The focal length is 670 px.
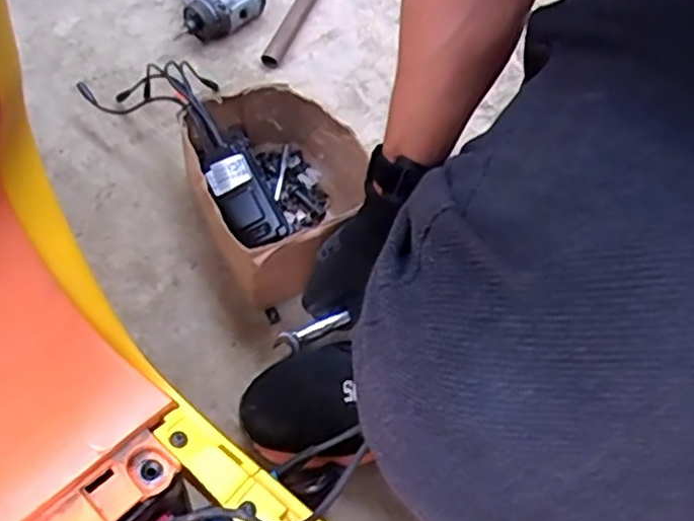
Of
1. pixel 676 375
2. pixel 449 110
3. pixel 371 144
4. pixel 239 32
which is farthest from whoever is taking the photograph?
pixel 239 32

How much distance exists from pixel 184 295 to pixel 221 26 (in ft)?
1.240

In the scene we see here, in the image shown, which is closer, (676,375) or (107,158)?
(676,375)

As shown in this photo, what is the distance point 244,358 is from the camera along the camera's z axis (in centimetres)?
63.0

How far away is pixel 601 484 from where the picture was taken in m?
0.141

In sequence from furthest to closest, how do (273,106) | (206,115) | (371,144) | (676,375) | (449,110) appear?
(371,144) → (273,106) → (206,115) → (449,110) → (676,375)

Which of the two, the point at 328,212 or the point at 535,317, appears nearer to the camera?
the point at 535,317

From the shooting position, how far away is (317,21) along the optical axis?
2.901 ft

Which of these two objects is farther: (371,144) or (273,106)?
(371,144)

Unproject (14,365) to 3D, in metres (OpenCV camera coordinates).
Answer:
(-0.142, 0.045, 0.279)

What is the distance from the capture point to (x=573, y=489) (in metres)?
0.144

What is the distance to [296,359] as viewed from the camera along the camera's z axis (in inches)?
23.08

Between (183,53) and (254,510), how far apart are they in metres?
0.673

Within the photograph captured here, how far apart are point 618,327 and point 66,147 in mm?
744

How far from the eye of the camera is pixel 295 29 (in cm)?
86.7

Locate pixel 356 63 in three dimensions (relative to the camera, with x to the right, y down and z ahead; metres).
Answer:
(0.011, -0.253, 0.850)

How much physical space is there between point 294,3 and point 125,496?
74.2 centimetres

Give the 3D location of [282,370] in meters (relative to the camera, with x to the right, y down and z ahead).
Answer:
(-0.057, 0.095, 0.577)

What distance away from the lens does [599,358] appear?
13.8 cm

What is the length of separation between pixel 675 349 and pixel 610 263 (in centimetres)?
2.1

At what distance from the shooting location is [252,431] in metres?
0.551

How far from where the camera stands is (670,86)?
0.191 metres

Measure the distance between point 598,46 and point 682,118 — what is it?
0.235ft
